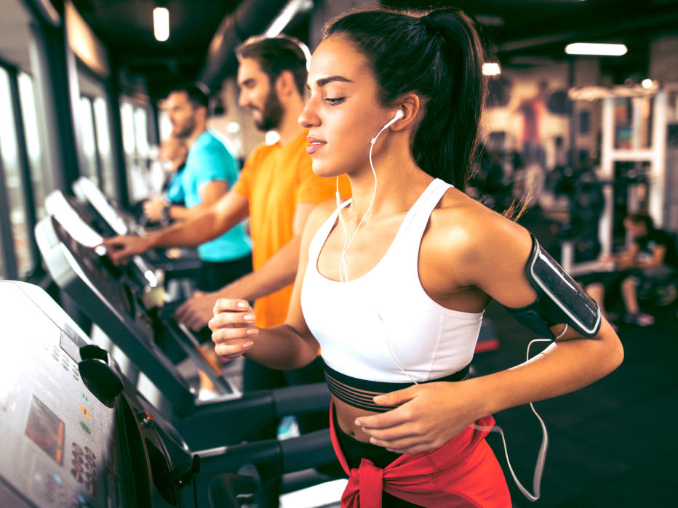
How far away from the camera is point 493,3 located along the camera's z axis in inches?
323

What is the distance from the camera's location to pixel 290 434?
8.57 feet

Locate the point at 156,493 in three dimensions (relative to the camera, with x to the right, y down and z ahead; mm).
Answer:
(-245, 321, 696)

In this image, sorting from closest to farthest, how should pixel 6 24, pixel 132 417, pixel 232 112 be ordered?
pixel 132 417, pixel 6 24, pixel 232 112

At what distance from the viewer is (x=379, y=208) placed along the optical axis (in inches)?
37.8

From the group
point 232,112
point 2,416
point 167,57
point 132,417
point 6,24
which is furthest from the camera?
point 232,112

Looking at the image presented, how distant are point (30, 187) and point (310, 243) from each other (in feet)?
15.4

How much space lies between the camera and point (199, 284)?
11.2 ft

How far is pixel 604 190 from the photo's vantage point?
20.6 feet

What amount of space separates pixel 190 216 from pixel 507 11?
7661mm

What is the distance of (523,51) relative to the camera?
9750 mm

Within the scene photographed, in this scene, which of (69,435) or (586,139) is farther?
(586,139)

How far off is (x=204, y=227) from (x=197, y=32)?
874cm

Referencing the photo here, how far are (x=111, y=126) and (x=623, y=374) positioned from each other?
907 cm

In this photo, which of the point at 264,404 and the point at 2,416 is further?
the point at 264,404

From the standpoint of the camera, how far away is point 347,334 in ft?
2.86

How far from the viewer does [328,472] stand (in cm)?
147

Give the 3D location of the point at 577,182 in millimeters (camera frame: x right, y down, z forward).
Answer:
(2951, -885, 6773)

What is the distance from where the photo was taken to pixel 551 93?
39.9 feet

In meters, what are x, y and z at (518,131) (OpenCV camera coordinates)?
(4.80, -3.29, 14.60)

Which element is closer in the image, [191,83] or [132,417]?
[132,417]

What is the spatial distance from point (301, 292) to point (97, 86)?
8961mm

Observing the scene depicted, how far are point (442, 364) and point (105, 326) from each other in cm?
82
